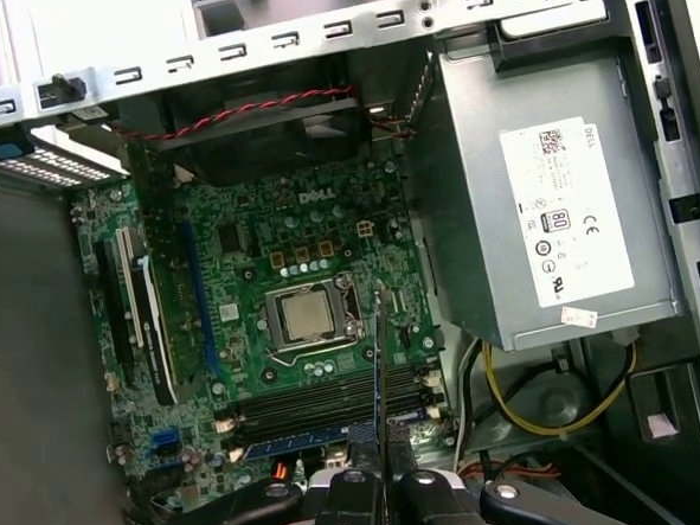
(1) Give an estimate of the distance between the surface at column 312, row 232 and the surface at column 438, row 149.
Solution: 13.2 centimetres.
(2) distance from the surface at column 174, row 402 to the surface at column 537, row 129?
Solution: 24.3 centimetres.
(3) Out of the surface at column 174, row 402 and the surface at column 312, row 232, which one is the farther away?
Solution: The surface at column 312, row 232.
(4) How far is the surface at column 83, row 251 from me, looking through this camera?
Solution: 34.6 centimetres.
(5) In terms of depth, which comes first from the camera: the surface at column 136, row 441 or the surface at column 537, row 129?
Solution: The surface at column 537, row 129.
